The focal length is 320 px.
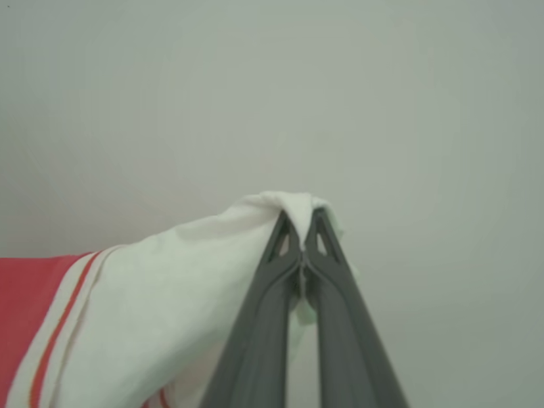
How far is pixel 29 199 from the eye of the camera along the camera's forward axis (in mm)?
390

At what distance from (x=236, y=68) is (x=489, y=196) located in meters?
0.279

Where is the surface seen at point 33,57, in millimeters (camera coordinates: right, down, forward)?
(-251, -155, 345)

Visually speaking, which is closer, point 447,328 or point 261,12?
point 261,12

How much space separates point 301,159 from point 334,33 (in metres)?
0.122

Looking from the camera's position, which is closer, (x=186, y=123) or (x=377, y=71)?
(x=377, y=71)

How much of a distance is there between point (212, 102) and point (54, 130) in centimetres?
18.3

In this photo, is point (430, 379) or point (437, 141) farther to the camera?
point (430, 379)

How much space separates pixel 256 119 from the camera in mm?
319

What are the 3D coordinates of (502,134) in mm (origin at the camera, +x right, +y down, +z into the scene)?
(218, -66, 281)

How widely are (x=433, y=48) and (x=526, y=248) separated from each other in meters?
0.223

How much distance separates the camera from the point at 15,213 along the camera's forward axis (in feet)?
1.306

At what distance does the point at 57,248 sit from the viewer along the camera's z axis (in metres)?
0.401

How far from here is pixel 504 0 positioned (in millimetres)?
264

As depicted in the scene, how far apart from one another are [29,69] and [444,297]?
19.99 inches

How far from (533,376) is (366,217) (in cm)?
28.0

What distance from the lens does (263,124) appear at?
0.319 m

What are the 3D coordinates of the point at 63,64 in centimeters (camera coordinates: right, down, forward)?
(-21.7, -14.5, 34.1)

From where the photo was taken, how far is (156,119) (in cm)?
33.8

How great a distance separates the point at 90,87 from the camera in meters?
0.342

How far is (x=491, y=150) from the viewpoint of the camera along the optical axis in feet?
0.939
